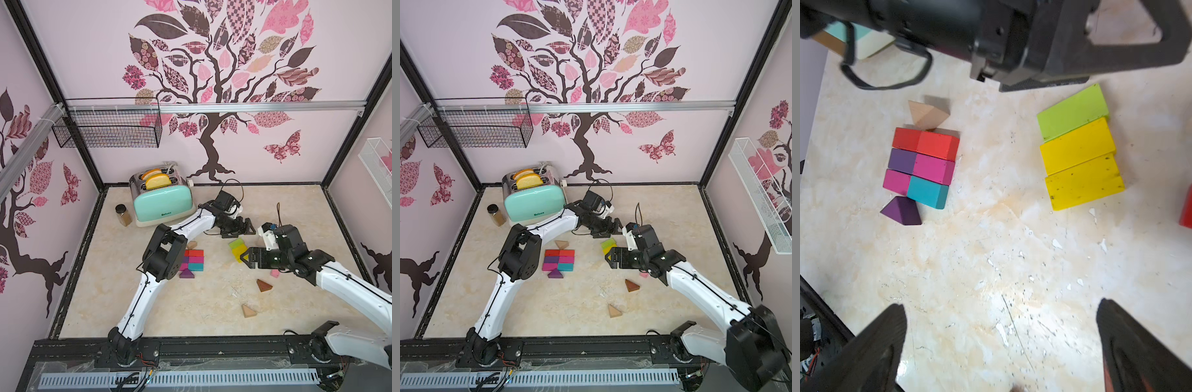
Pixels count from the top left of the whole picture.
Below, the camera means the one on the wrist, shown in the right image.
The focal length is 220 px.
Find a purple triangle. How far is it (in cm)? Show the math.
Position in the image: (901, 212)
Edge pixels: (898, 222), (910, 198)
Size in pixels = √((910 − 898)² + (222 − 198)²) = 27 px
Physical size ≈ 3.5 cm
Distance from the camera = focal length × physical size / size in pixels = 220 × 3.5 / 27 = 28.5 cm
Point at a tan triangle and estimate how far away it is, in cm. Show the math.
Position in the image: (929, 113)
Edge pixels: (923, 130), (929, 105)
Size in pixels = √((929 − 923)² + (130 − 105)²) = 26 px
Physical size ≈ 3.5 cm
Distance from the camera = focal length × physical size / size in pixels = 220 × 3.5 / 26 = 29.6 cm
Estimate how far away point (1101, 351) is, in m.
0.18
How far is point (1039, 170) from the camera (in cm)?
22.8
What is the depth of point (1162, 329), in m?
0.16
